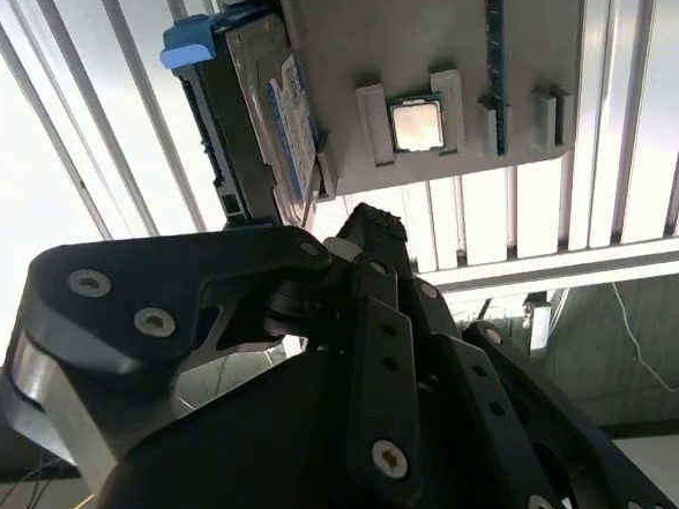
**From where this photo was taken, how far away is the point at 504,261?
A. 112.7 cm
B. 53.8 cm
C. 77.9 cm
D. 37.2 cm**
D.

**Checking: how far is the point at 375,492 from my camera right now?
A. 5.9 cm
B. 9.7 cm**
A.

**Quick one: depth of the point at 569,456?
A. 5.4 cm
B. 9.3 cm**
B.

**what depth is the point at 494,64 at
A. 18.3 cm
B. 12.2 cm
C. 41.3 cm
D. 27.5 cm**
D.

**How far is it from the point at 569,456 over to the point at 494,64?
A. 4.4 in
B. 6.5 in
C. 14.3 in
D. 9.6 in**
D.

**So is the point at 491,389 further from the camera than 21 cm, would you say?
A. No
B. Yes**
A.

